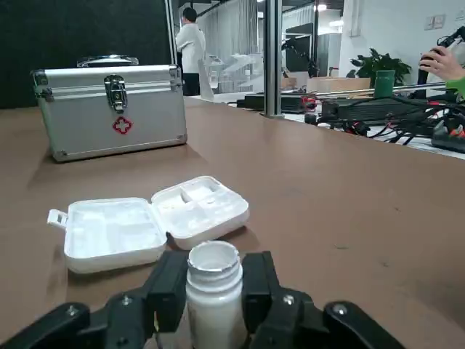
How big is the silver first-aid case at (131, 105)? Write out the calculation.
Physical size ≈ 24.2 cm
Edge pixels: (43, 116), (183, 100)
Apparent size = √((183 − 43)² + (116 − 100)²) = 141 px
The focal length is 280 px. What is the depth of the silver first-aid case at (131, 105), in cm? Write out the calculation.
Distance = focal length × physical size / apparent size = 280 × 24.2 / 141 = 48.1 cm
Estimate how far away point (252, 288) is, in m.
0.115
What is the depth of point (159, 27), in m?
1.708
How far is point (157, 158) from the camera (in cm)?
51.1
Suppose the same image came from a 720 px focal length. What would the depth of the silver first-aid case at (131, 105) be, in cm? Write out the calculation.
Distance = focal length × physical size / apparent size = 720 × 24.2 / 141 = 123.6 cm
